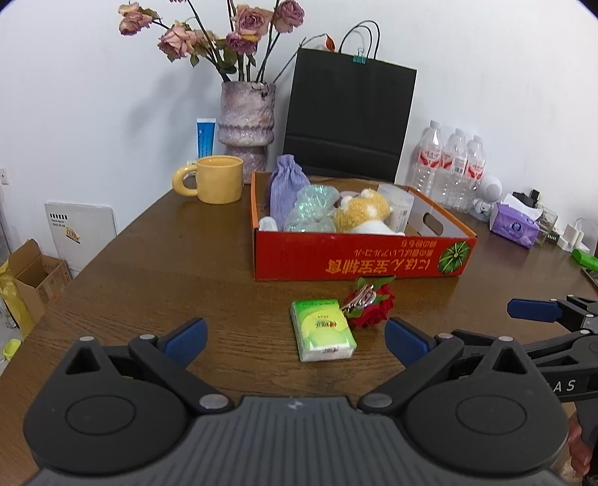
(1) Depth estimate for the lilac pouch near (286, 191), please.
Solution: 0.461 m.
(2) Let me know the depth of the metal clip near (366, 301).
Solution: 0.275 m.
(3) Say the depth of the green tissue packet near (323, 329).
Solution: 0.254 m.
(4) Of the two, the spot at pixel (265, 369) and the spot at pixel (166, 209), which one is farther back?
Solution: The spot at pixel (166, 209).
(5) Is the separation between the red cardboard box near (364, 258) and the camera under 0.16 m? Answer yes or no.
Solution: No.
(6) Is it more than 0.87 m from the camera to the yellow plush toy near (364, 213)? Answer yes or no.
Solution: No.
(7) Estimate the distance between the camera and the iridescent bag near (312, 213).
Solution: 0.406 m.
